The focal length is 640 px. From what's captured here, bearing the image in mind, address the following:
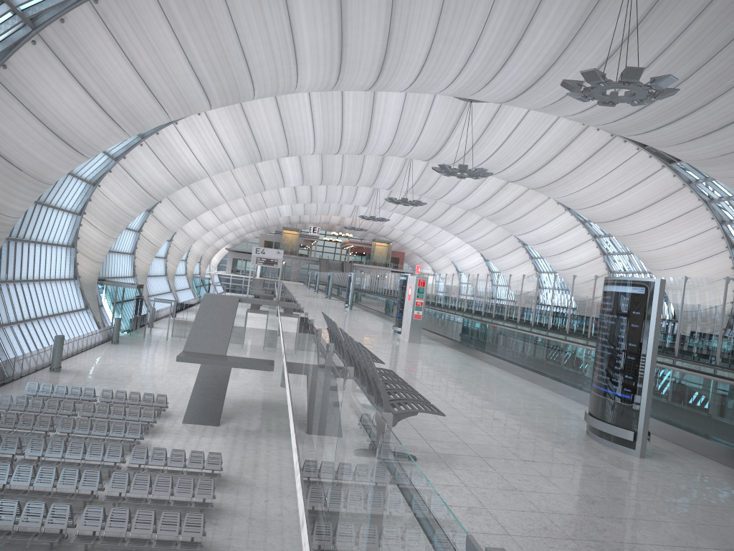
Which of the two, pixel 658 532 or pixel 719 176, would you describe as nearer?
pixel 658 532

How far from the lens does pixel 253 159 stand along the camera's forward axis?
4772 cm

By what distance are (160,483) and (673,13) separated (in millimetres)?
25373

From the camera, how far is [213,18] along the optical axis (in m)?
24.4

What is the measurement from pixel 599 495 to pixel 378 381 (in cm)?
201

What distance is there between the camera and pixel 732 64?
27.3 m

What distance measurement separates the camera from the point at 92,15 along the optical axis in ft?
75.0

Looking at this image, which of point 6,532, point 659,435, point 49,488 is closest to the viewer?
point 659,435

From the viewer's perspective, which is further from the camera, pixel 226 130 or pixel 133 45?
pixel 226 130

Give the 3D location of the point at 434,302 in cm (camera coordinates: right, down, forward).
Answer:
(275, 110, 2613)

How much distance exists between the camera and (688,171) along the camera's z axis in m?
44.3

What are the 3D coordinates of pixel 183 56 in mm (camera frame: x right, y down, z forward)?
(-7384, -8829, 25628)

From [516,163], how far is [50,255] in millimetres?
33014

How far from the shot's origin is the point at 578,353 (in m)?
10.5

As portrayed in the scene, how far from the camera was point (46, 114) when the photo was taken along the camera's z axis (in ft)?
83.2

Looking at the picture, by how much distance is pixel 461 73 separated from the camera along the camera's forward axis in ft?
99.1

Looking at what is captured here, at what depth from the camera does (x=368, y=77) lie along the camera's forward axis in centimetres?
3049

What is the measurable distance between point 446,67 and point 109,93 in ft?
48.6

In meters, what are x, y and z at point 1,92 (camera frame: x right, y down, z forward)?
(-13.65, -6.85, 23.76)

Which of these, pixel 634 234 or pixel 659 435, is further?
pixel 634 234

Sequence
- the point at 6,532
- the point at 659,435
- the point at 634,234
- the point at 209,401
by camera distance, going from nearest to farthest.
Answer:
the point at 659,435 < the point at 6,532 < the point at 209,401 < the point at 634,234

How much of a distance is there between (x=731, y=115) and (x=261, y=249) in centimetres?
2346

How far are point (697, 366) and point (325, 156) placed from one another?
2125 inches
